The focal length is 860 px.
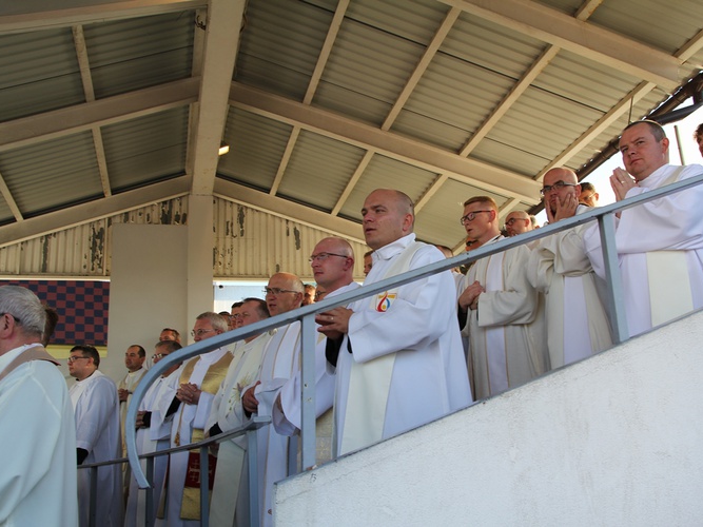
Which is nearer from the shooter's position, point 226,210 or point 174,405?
point 174,405

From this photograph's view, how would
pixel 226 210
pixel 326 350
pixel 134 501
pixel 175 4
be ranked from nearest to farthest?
pixel 326 350 → pixel 134 501 → pixel 175 4 → pixel 226 210

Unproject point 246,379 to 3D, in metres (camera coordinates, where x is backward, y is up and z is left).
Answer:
(-5.41, -0.73, 0.66)

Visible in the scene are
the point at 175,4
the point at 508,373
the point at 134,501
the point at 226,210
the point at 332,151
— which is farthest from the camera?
the point at 226,210

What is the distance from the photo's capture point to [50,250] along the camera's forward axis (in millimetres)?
14478

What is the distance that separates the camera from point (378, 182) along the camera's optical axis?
13.0m

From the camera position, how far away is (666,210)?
12.2 feet

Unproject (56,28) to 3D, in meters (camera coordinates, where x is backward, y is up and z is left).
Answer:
(-8.98, 2.44, 3.07)

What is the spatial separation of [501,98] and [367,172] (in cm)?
317

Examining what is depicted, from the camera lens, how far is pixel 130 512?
585cm

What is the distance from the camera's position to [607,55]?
27.8 ft

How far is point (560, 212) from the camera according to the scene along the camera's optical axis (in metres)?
4.31

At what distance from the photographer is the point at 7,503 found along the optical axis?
284cm

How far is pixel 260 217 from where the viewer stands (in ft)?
49.4

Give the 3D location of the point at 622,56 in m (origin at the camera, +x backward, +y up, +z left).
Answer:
(-8.48, 2.04, -2.66)

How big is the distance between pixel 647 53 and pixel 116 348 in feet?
27.0

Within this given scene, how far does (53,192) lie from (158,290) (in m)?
2.23

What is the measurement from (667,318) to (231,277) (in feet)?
37.9

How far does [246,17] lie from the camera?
998 cm

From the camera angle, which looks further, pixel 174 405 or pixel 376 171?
pixel 376 171

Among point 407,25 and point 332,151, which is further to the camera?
point 332,151

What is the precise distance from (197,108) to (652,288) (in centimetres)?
890

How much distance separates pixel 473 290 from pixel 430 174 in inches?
304
